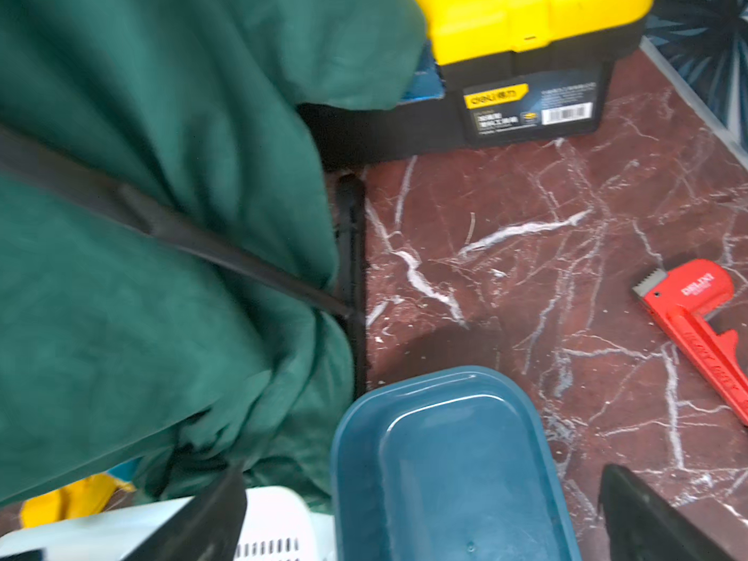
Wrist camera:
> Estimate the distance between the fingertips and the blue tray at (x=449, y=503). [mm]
245 millimetres
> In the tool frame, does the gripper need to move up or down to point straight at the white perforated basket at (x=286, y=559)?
down
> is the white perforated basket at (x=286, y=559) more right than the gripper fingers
no
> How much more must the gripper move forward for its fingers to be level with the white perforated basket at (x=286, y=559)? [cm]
7.1 centimetres
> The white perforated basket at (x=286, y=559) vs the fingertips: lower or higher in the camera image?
lower
